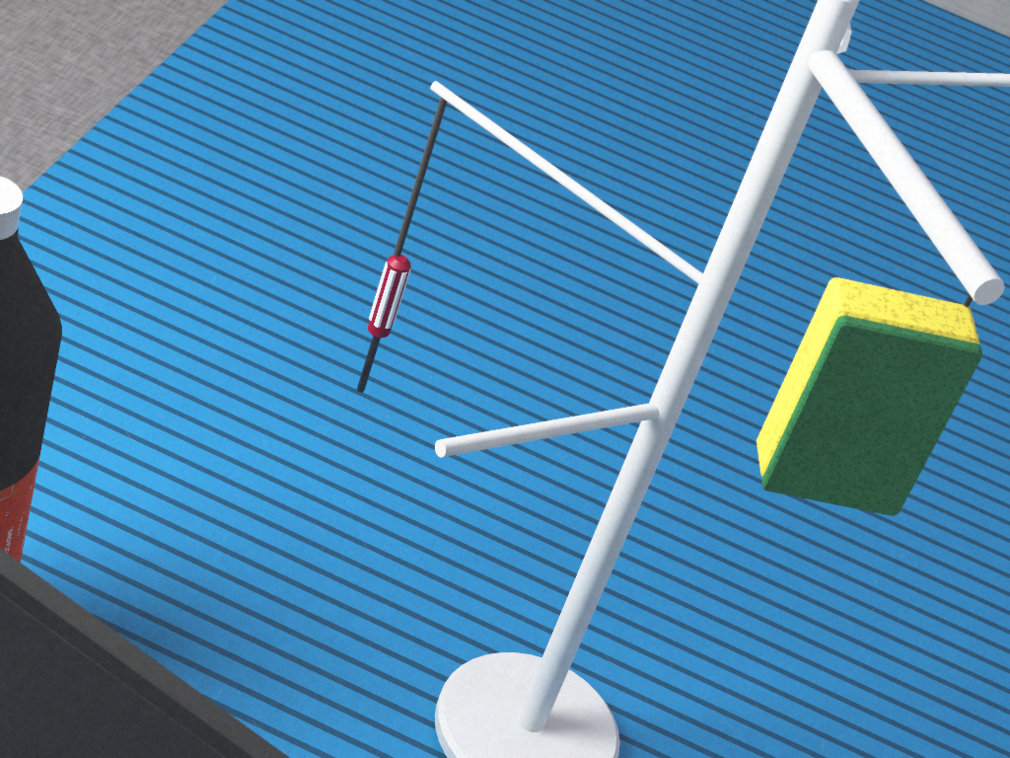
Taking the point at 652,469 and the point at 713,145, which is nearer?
the point at 652,469

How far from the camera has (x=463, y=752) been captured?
122.3cm

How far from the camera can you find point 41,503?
1.298m

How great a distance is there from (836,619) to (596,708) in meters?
0.216

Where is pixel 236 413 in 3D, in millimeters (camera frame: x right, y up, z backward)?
(-175, -22, -1405)

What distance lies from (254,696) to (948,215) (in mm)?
544

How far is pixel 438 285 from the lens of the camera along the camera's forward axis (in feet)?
5.134

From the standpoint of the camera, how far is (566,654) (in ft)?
3.957

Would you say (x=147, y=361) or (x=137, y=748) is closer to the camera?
(x=137, y=748)

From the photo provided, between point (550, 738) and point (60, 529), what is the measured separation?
1.038ft

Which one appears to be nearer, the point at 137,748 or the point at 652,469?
the point at 137,748

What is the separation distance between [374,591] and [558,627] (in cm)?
16.2

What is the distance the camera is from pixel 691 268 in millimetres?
1052

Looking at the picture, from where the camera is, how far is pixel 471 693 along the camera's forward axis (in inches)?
49.54

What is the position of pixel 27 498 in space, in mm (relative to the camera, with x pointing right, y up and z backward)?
(-246, -62, -1113)

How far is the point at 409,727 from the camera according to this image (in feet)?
4.083

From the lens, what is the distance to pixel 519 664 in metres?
1.286
